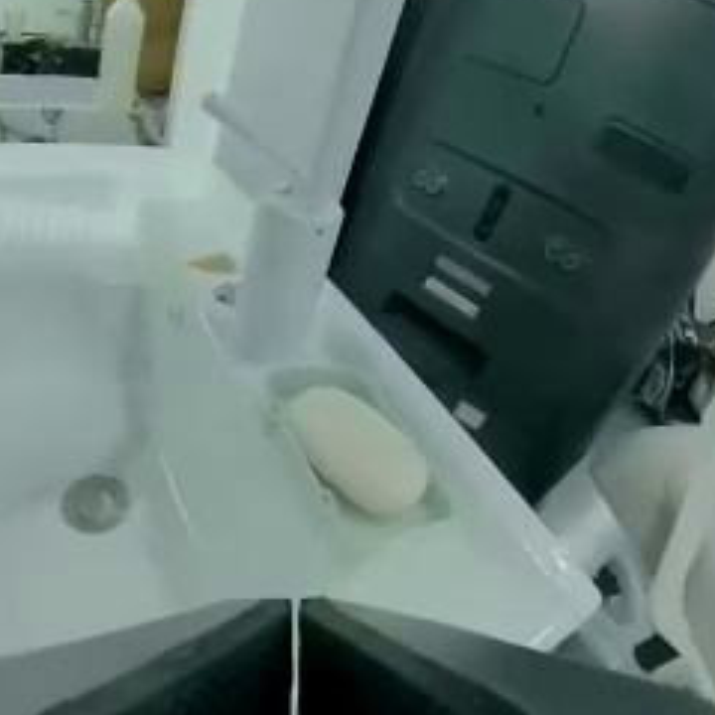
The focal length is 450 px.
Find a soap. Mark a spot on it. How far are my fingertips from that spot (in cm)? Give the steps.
Where the fingertips would meet: at (281, 589), depth ≈ 10.7 cm
Soap: at (356, 451), depth ≈ 25.1 cm
Forward = object depth - fingertip depth = 25.1 - 10.7 = 14.4 cm
Right of the fingertips ≈ 3.4 cm
Down from the fingertips ≈ -1.2 cm
Distance = sqrt(forward^2 + right^2 + down^2) = sqrt(14.4^2 + 3.4^2 + (-1.2)^2) = 14.8 cm
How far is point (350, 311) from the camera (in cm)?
34.6
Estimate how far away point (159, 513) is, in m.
0.38
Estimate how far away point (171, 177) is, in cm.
53.6
